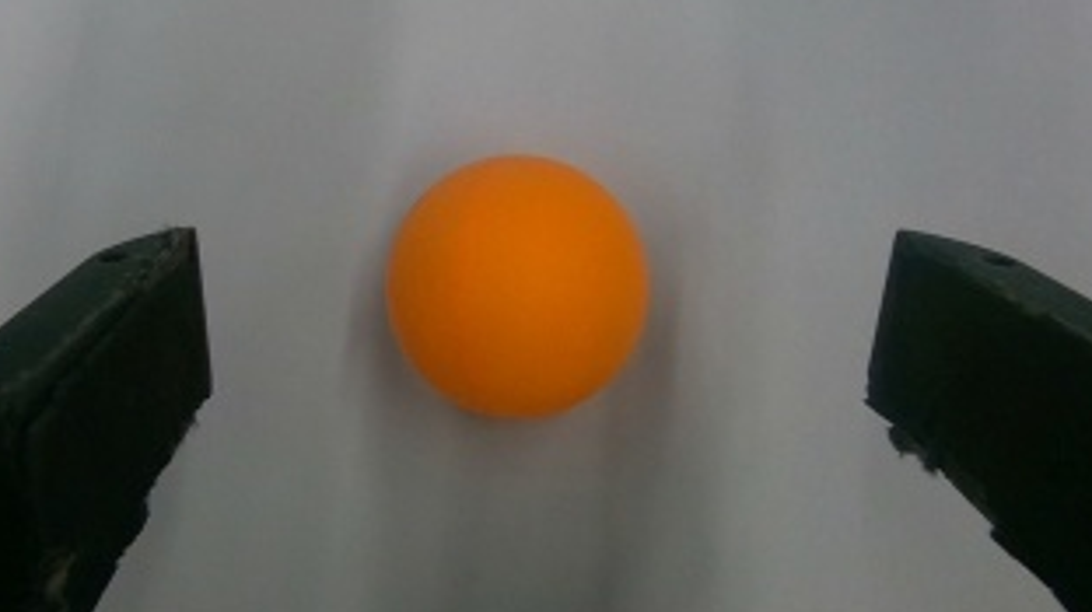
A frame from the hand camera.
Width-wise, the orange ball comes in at 4 cm.
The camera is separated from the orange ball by 10 cm.
